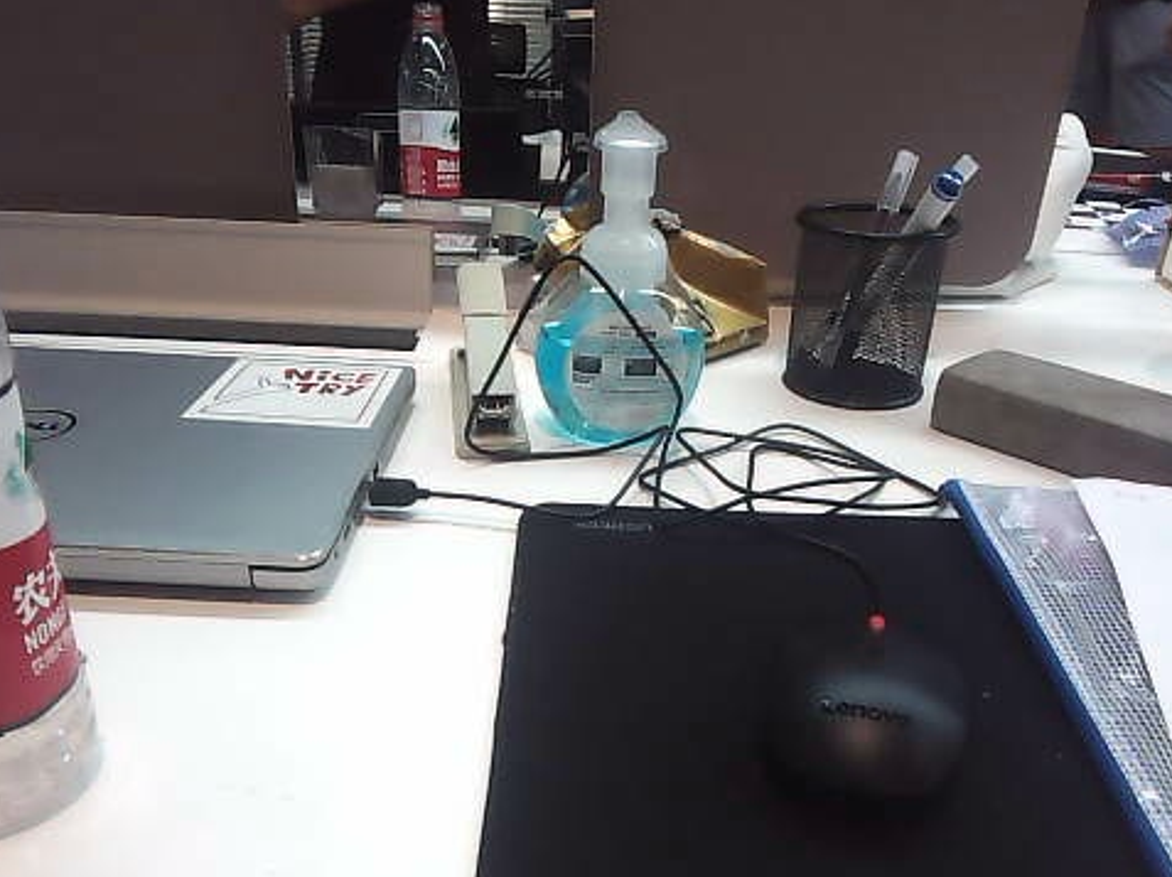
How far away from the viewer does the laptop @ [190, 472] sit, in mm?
486 mm
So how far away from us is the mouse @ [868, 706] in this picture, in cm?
33.4 cm
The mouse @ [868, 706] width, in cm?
6.0 cm
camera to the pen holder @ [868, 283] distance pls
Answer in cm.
62.5 cm
